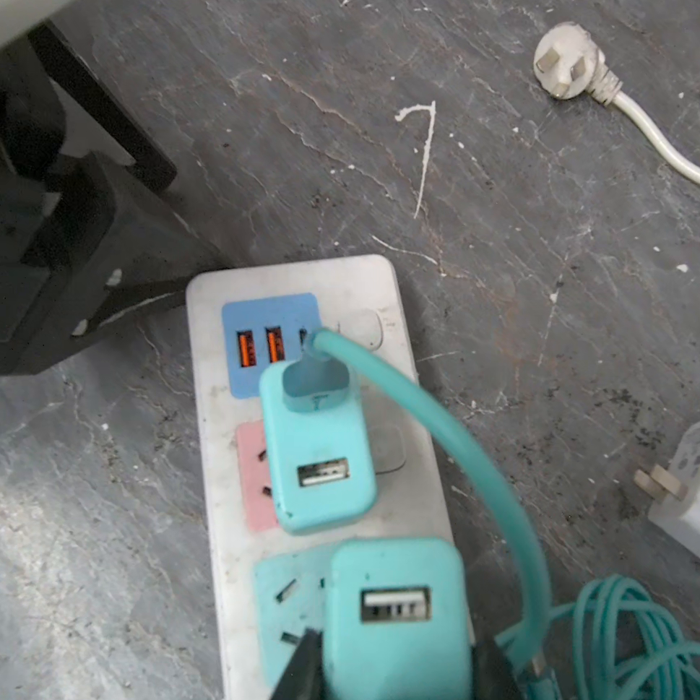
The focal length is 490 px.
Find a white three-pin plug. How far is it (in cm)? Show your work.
Location: (568, 71)
Edges: (544, 35), (600, 102)
Apparent size = √((600 − 544)² + (102 − 35)²) = 87 px
Real size ≈ 4.7 cm
Distance from the camera = focal length × real size / apparent size = 490 × 4.7 / 87 = 26.5 cm
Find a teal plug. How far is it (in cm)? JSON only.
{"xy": [391, 584], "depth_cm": 8.3}
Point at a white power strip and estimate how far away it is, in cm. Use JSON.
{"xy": [222, 547], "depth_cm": 15.2}
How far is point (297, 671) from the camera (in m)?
0.081
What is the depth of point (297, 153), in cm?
23.5
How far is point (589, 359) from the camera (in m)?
0.230
